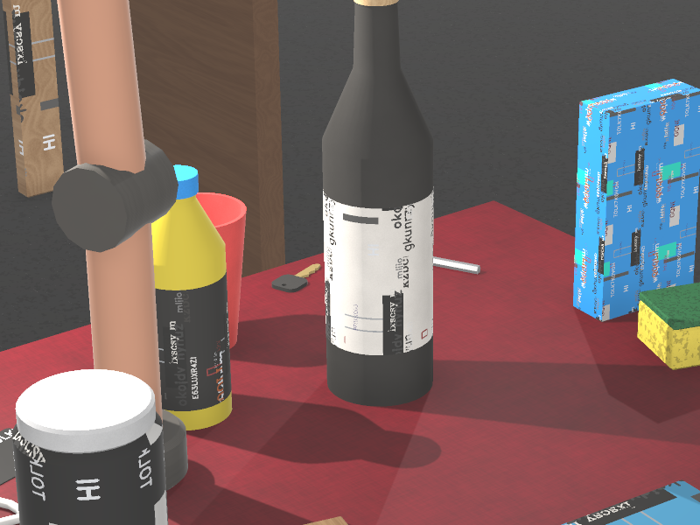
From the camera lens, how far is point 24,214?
402.6 centimetres

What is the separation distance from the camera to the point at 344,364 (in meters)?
1.452

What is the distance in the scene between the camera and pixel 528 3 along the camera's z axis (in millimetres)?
5274

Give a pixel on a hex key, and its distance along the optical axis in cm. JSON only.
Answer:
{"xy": [456, 265], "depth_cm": 166.5}

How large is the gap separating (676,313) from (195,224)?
0.363m

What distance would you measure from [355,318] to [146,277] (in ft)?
0.614

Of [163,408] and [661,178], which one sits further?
[661,178]

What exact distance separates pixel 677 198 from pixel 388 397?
29.1 cm

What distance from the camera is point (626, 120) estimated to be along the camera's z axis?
1.518 m

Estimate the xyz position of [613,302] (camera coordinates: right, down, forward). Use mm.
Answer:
(200, 30, 1574)

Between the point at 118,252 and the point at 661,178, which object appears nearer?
the point at 118,252

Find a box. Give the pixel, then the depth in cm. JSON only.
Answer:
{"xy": [635, 195], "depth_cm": 154.9}

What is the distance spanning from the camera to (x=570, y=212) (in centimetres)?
399.8

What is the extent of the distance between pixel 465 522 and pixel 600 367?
0.240m

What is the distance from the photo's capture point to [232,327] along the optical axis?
1.535m

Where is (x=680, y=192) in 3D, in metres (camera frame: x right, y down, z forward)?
(0.251, -0.053, 1.574)

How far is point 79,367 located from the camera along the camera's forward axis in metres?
1.517

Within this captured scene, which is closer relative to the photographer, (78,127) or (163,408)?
(78,127)

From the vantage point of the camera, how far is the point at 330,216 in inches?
55.79
